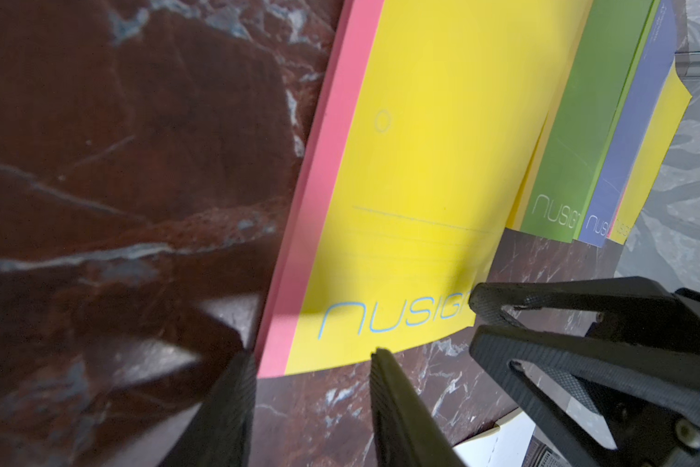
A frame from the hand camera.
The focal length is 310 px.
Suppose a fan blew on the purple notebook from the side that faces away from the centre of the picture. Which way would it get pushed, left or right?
Left.
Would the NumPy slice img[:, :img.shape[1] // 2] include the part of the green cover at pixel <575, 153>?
No.
